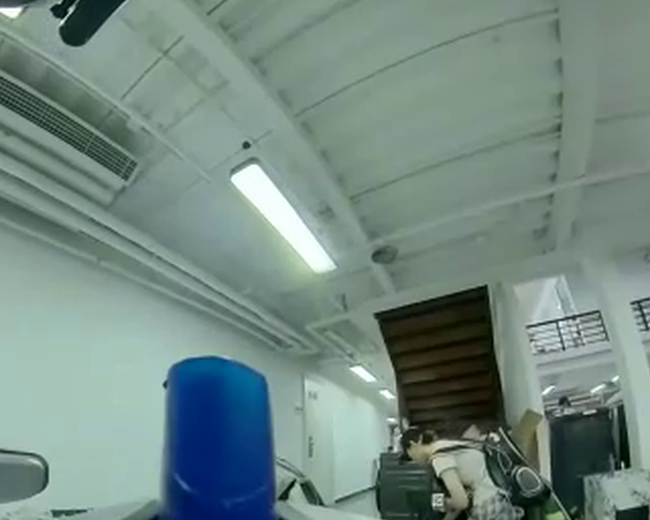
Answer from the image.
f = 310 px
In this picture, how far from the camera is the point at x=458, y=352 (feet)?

13 feet

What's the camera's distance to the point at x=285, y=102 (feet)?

6 feet

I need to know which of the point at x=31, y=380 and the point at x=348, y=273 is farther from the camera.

The point at x=348, y=273

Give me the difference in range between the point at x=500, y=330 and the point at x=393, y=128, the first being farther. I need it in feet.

6 feet

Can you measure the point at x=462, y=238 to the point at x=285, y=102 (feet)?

7 feet

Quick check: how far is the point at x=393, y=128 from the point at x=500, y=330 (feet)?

10 feet

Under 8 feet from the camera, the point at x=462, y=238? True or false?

False

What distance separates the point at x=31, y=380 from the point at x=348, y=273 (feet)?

10 feet

